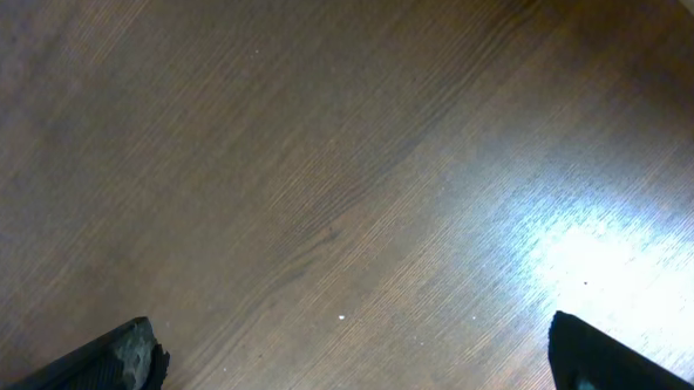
measured depth of the spot at pixel 456,245 (inches) = 14.7
the spot at pixel 392,150 depth from viewpoint (inches) = 14.3
the spot at pixel 32,365 range from camera (inches) = 14.7
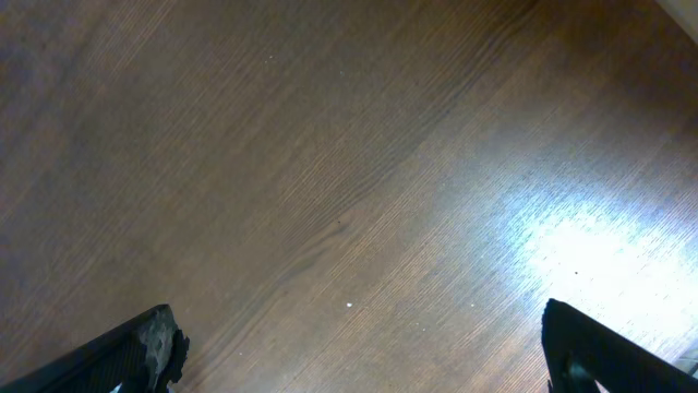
measured depth of the spot at pixel 456,192 (inches) = 14.4
the spot at pixel 50,168 depth from viewpoint (inches) = 14.3
the spot at pixel 507,68 range from camera (inches) = 13.9
